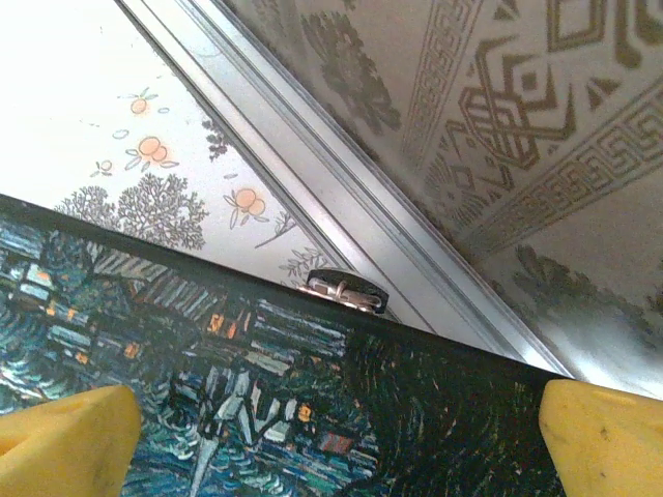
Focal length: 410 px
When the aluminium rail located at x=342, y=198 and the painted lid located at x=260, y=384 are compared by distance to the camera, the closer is the painted lid.
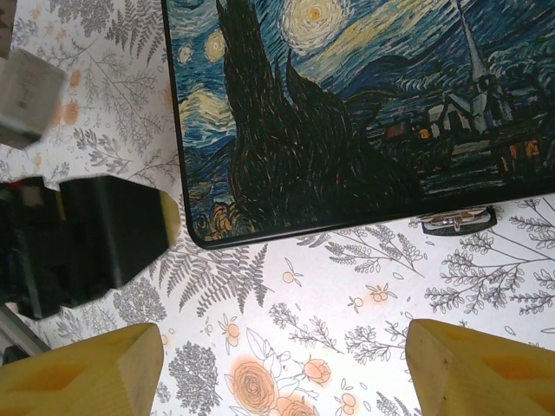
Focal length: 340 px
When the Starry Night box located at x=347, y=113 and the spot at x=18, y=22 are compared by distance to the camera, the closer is the Starry Night box located at x=347, y=113.
